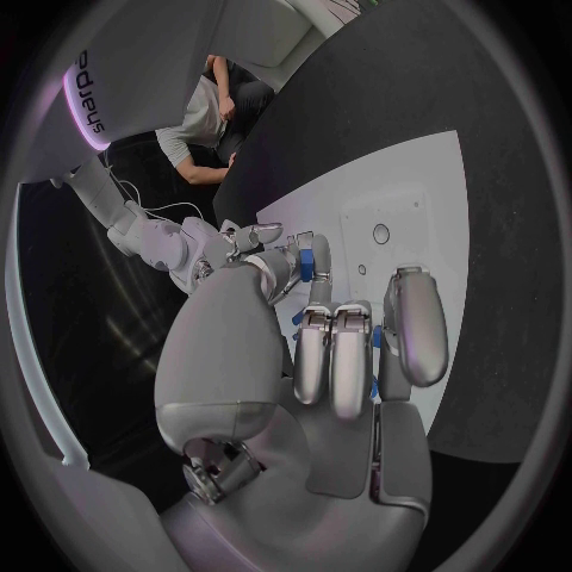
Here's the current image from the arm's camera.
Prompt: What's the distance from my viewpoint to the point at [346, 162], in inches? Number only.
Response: 7.4

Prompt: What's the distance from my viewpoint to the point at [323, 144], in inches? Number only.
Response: 7.9

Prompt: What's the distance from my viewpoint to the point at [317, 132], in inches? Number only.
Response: 7.8

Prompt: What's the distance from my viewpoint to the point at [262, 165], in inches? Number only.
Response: 12.0

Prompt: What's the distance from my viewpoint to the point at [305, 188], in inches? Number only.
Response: 9.7

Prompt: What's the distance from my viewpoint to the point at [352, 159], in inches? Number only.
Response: 7.1

